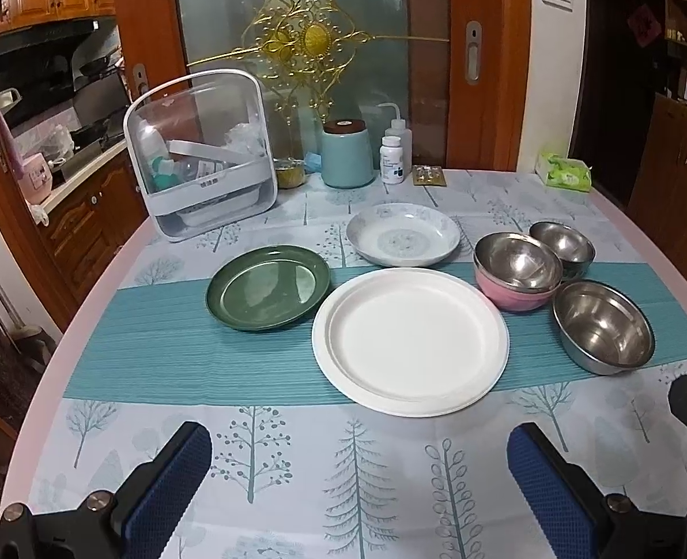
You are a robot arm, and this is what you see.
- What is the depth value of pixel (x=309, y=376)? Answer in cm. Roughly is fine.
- 38 centimeters
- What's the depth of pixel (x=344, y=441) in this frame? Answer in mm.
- 312 millimeters
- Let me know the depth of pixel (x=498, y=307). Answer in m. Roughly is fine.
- 0.44 meters
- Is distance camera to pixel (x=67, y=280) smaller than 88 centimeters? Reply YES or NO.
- NO
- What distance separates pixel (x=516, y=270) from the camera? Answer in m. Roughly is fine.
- 0.44 meters
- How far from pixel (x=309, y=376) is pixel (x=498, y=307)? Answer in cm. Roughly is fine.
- 26 centimeters
